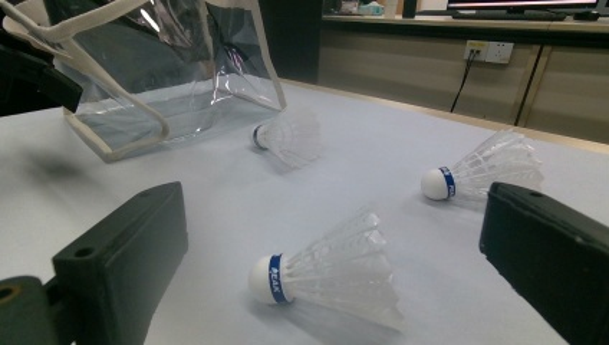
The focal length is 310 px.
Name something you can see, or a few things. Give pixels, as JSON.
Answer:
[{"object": "bag", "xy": [173, 71]}]

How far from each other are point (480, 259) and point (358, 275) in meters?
0.112

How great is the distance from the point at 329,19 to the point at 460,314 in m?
1.743

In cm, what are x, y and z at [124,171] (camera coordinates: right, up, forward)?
(-17.9, 0.1, 31.0)

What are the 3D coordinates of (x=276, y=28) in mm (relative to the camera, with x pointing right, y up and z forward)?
(-96, 515, 1105)

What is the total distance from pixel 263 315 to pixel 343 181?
0.498 ft

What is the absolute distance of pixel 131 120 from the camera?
42.3 centimetres

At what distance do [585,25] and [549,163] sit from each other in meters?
1.128

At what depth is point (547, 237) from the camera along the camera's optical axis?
0.227ft

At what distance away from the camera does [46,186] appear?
0.287 m

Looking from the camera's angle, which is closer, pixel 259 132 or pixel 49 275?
pixel 49 275

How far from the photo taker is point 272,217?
0.244 meters

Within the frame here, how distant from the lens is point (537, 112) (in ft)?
4.076

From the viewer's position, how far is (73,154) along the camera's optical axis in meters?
0.345

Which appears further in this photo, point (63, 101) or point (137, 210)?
point (63, 101)

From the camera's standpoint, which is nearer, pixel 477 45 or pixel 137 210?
pixel 137 210

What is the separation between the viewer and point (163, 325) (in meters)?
0.163

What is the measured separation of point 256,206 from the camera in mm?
257
